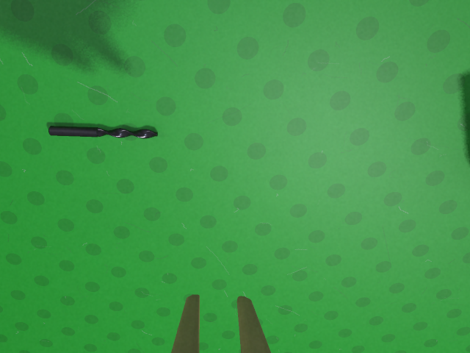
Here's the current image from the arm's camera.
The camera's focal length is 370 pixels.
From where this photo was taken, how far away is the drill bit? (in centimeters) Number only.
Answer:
22.4
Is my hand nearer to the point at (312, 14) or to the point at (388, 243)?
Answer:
point at (312, 14)
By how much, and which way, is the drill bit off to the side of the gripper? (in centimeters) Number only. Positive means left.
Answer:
+7.0
